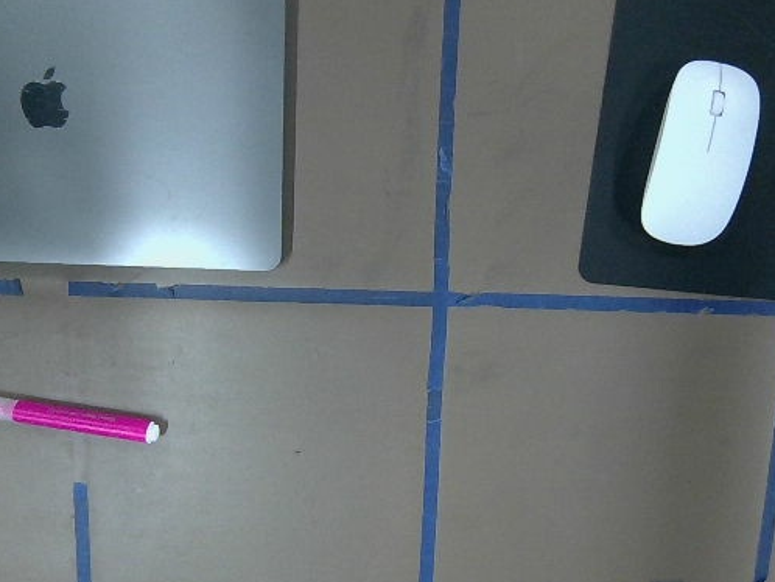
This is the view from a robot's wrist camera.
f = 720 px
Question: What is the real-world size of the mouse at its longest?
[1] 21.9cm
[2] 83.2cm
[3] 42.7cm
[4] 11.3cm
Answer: [4]

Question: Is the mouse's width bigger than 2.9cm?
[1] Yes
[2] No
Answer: [1]

